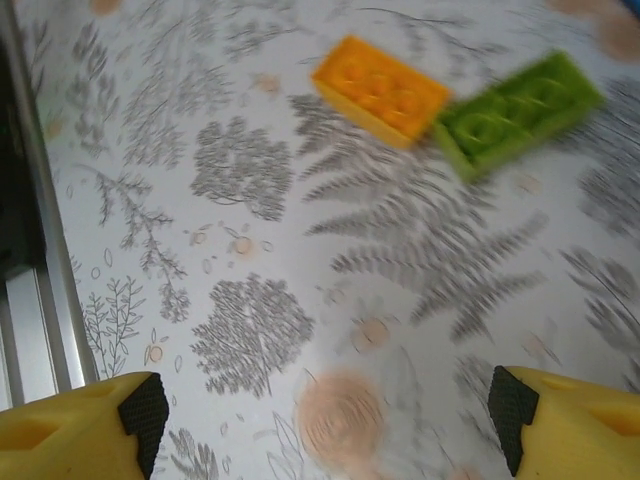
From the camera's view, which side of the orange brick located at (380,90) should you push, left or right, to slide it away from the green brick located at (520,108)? right
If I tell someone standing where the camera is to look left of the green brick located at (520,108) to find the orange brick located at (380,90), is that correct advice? yes
